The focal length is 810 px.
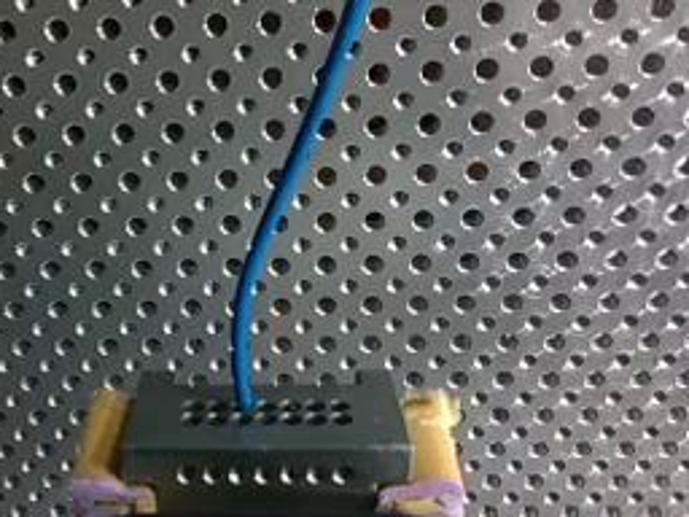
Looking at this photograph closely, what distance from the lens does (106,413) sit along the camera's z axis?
12.0 centimetres

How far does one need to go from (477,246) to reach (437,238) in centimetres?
1.7

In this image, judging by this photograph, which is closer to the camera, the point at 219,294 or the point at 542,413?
the point at 219,294

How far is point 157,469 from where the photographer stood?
109mm

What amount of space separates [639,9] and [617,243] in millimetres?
92

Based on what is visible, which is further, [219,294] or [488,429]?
[488,429]

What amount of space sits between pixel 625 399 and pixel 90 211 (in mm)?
255

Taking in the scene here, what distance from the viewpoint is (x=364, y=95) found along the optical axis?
317 mm

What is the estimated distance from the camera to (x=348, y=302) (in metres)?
0.36

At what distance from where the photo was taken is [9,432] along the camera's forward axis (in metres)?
0.38

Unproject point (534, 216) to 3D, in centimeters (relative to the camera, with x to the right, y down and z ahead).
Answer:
(7.7, -1.7, 34.3)

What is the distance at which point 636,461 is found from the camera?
1.316 ft

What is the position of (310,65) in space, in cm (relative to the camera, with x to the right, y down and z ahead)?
(-1.3, -7.3, 31.1)

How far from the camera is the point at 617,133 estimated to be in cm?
32.9

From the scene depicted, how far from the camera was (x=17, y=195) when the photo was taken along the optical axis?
0.33m

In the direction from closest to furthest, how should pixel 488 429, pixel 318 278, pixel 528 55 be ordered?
1. pixel 528 55
2. pixel 318 278
3. pixel 488 429

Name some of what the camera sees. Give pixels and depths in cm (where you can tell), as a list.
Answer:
- black connector [262, 440]: 11.0 cm
- blue cable [278, 211]

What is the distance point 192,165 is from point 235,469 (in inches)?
9.11
